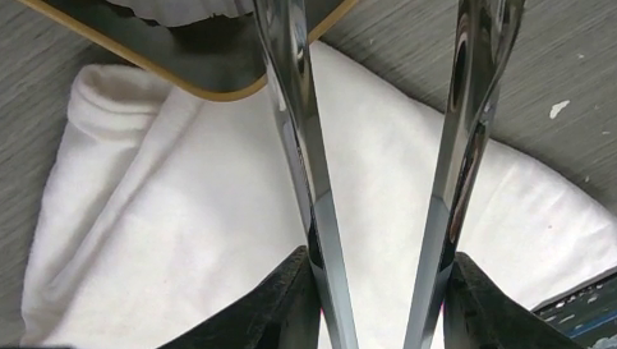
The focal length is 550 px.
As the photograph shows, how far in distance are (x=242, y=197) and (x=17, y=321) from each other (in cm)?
14.2

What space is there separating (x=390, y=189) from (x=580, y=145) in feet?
0.347

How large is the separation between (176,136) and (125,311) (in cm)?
9.2

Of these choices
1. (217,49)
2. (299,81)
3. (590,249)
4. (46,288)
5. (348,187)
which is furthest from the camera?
(590,249)

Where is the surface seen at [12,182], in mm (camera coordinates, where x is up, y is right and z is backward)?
(-3, -102, -208)

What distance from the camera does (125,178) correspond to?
19.6 cm

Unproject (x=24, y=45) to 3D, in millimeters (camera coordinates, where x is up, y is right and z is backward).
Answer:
(37, -80, -171)

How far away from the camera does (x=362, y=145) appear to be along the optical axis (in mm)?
193

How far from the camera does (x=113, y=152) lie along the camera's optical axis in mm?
189

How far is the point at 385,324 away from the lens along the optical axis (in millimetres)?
285

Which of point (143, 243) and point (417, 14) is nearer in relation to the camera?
point (417, 14)

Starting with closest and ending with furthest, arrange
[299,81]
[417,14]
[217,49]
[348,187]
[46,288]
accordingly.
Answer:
[299,81] → [217,49] → [417,14] → [348,187] → [46,288]

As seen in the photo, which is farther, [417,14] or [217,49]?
[417,14]

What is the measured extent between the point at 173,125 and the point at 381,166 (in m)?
0.074

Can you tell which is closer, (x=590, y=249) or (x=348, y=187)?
(x=348, y=187)

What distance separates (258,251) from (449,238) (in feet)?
0.383

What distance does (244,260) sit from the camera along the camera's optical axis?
0.739 feet

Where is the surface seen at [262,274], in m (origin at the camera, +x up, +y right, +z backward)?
(-0.042, -0.018, -0.235)

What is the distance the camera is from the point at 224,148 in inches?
7.09

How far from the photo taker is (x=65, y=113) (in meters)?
0.190

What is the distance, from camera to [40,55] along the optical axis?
0.174 meters

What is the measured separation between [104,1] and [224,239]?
10.9cm

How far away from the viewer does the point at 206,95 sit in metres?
0.131
